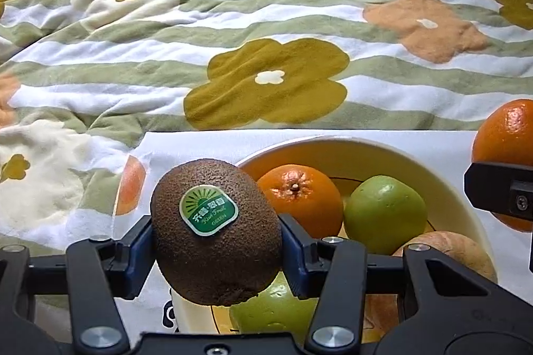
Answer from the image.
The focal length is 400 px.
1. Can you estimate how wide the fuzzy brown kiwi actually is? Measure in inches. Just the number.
1.8
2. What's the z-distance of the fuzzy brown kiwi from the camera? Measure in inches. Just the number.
5.2
